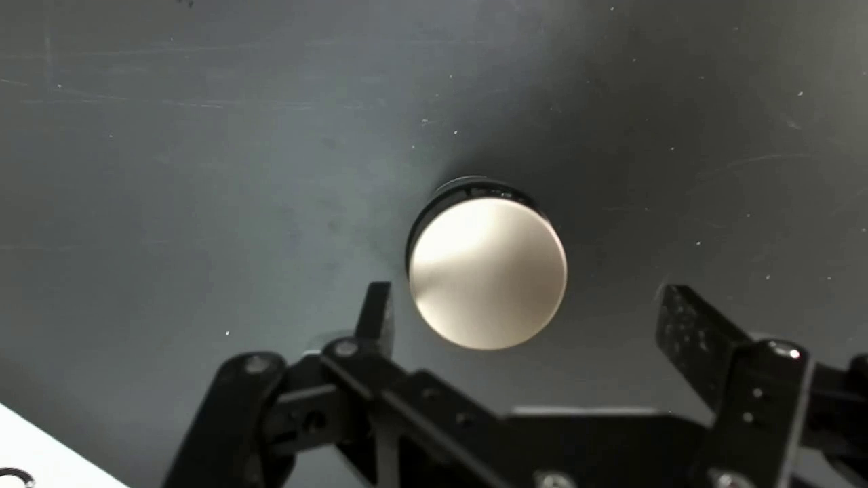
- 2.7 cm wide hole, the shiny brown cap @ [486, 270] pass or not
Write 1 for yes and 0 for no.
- 0
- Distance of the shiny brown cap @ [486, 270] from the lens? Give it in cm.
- 17.0 cm.
